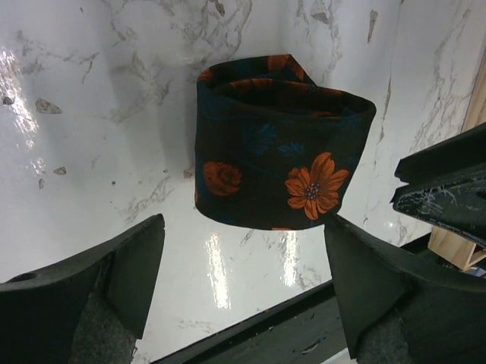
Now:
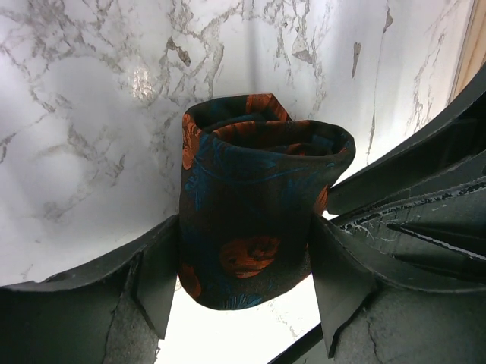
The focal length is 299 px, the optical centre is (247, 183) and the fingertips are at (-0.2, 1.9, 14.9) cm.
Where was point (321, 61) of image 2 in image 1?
[338, 24]
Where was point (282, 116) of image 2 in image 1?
[299, 74]
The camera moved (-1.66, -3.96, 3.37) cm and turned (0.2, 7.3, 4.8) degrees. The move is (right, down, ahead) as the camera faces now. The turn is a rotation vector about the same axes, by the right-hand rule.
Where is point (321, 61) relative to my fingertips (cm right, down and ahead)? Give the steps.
Same point in image 1: (338, 24)
Lens distortion: small
With the camera's turn undone = (338, 24) rotated by (-0.2, -7.3, -4.8) degrees = (285, 24)
Parallax in y = 24 − 61 = -37 px
Pixels from centre = 24 − 183 = -159 px
Depth = (focal length × move down − pixels from centre × move ahead) / parallax = (299 × (-3.96) − (-159) × 3.37) / (-37) = (-1184.04 − (-535.83)) / (-37) = -648.21 / (-37) = 17.5 cm
Right of the camera = (x − centre x) × depth / focal length = (321 − 247) × 17.5 / 299 = 4.3 cm
Down from the camera = (y − centre y) × depth / focal length = (61 − 183) × 17.5 / 299 = -7.1 cm
From the fingertips = (right, down, depth) − fingertips = (4.3, -7.1, 17.5) − (-0.2, 1.9, 14.9) = (4.5, -9.0, 2.6) cm
Between the fingers? no
